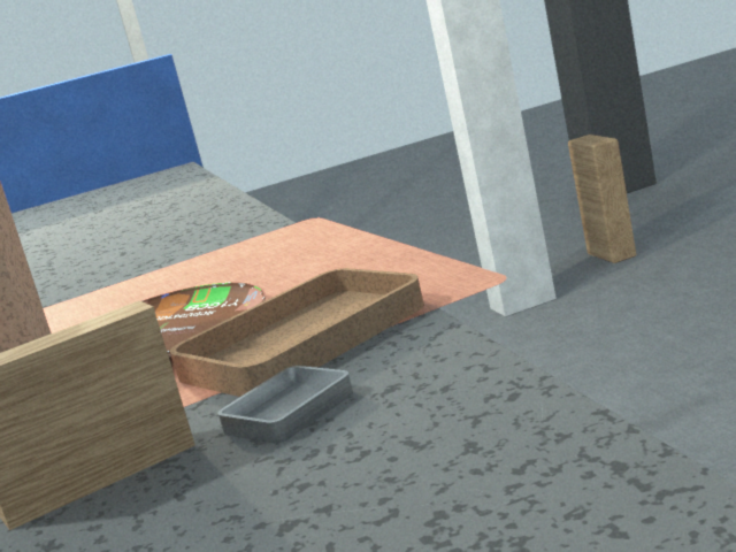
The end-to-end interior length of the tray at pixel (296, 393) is 6.1 cm.
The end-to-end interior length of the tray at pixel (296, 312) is 14.9 cm.
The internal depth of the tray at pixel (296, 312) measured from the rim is 1.7 cm.
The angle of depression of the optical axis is 17 degrees.
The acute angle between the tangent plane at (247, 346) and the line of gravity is 90 degrees.
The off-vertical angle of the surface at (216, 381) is 0 degrees.
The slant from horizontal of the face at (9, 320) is 90 degrees.
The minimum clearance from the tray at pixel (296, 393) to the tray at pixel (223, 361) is 0.5 cm.
